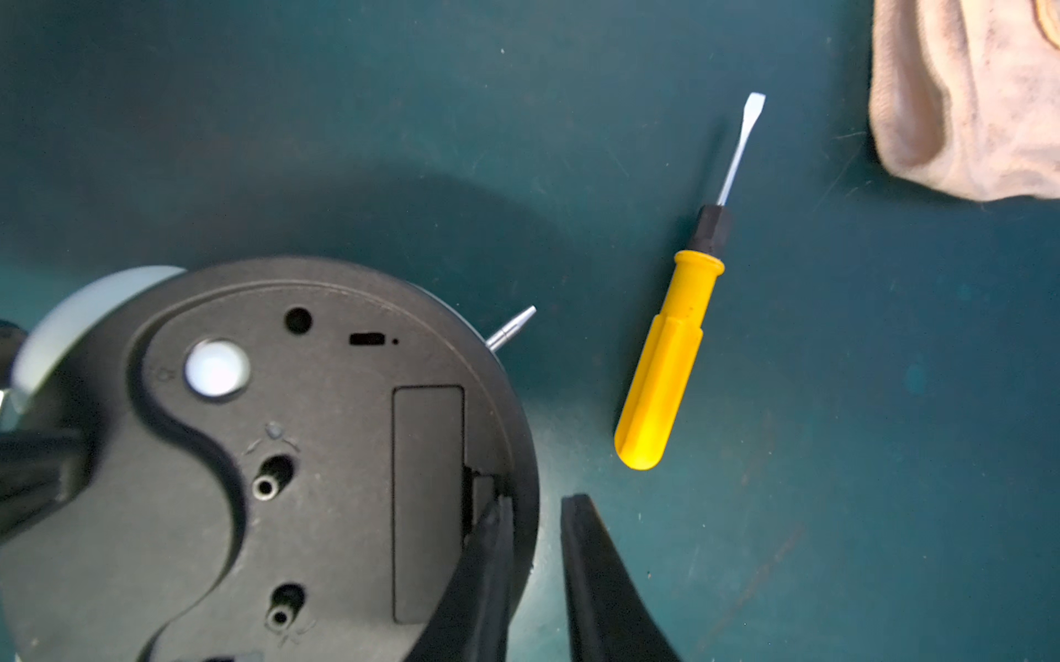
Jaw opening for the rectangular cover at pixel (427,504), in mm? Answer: roughly 18 mm
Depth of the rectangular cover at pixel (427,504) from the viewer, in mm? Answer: Maybe 93 mm.
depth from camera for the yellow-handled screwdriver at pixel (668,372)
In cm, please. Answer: Roughly 14.4 cm from the viewpoint.
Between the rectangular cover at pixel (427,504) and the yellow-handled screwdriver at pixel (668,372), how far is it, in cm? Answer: Somewhere around 9.7 cm.
